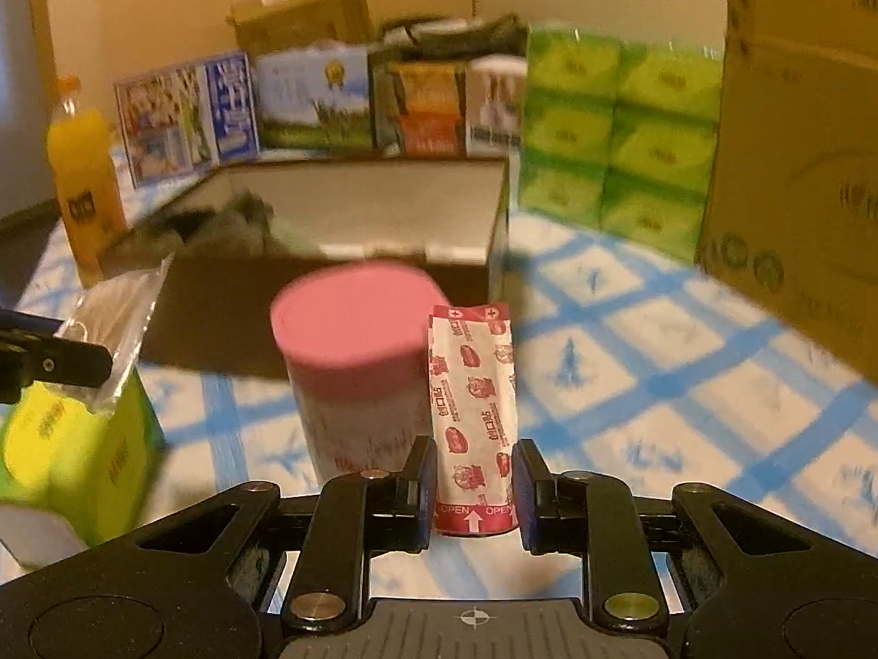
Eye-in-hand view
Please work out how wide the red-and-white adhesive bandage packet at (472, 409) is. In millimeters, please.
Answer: 25
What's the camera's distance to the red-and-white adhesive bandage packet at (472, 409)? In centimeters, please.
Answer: 15.9
